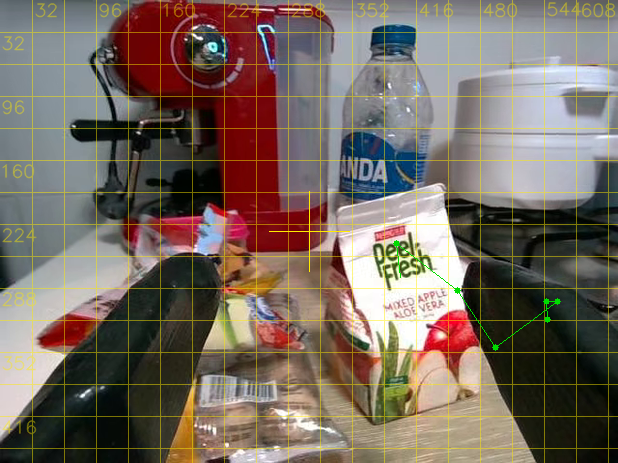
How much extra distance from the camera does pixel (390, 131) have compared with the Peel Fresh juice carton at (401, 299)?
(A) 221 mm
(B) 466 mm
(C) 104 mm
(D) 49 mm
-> (D) 49 mm
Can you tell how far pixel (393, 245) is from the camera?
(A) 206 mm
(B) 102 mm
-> (A) 206 mm
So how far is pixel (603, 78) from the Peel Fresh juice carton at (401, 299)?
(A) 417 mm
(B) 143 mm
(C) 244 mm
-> (A) 417 mm
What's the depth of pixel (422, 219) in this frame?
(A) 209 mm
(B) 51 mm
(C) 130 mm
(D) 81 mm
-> (A) 209 mm
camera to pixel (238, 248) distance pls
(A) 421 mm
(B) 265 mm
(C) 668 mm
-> (B) 265 mm
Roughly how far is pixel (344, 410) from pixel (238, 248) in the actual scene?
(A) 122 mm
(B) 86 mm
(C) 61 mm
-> (A) 122 mm
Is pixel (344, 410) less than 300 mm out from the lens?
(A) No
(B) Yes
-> (B) Yes
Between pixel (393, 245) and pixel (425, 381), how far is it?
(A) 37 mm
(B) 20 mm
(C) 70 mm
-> (C) 70 mm
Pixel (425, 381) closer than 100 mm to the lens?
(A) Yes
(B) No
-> (B) No
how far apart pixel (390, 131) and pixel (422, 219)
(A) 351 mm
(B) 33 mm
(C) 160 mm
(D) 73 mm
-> (D) 73 mm
